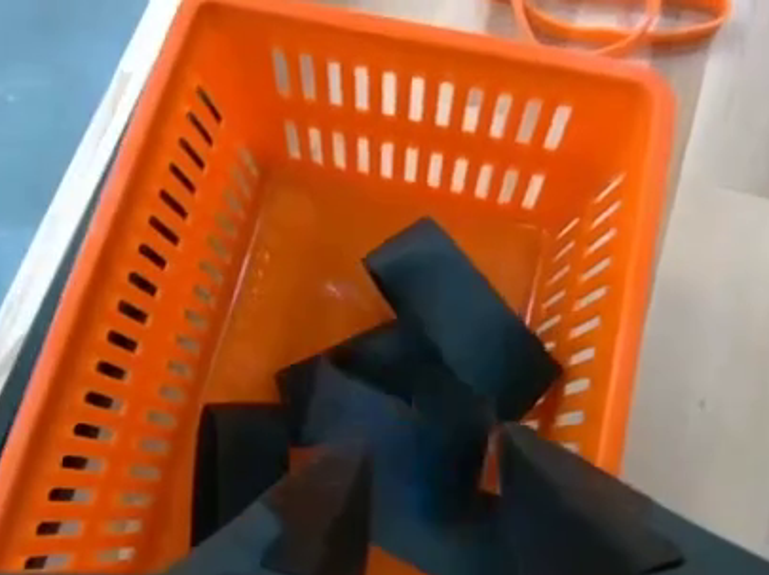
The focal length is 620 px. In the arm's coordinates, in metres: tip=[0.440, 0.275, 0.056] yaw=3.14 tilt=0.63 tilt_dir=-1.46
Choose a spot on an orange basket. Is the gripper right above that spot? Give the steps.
Orange basket: pixel (156, 342)
Going straight down, the gripper lands at: (442, 463)
Gap right in the image ≈ -0.067 m
Gap up in the image ≈ 0.029 m
Image right, in the arm's axes = (cos(yaw), sin(yaw)) = (cos(3.14), sin(3.14)) = (-1.000, 0.002)
Image up, in the arm's axes = (-sin(yaw), cos(yaw)) = (-0.002, -1.000)
Move = gap right × image right + gap up × image up = -0.067 × (-1.000, 0.002) + 0.029 × (-0.002, -1.000) = (0.067, -0.029) m
Goal = tip + move = (0.440, 0.275) + (0.067, -0.029) = (0.507, 0.246) m
Length of the move = √(0.067² + (-0.029)²) = 0.073 m
Lined up (within 0.02 m)? 0.073 ≥ 0.02, so no
